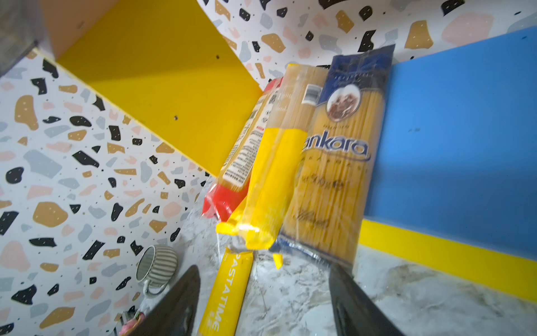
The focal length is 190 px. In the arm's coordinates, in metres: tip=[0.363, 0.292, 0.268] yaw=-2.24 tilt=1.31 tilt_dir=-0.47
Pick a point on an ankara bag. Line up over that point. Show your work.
Ankara bag: pixel (340, 163)
Where the gripper would land: (338, 308)
Error right in the picture: about 0.047 m
Error up in the picture: about 0.102 m
Picture right, in the arm's axes = (cos(yaw), sin(yaw)) = (cos(-2.24), sin(-2.24)) = (-0.620, -0.784)
Picture up, in the arm's axes = (-sin(yaw), cos(yaw)) = (0.784, -0.620)
Move = error right * picture right + error up * picture up = 0.047 * (-0.620, -0.784) + 0.102 * (0.784, -0.620) = (0.051, -0.100) m
Goal = tip + move = (0.363, 0.292) + (0.051, -0.100) = (0.414, 0.192) m
Length of the move = sqrt(0.051^2 + (-0.100)^2) = 0.112 m
Lined up before moving (within 0.02 m)? 0.112 >= 0.02, so no
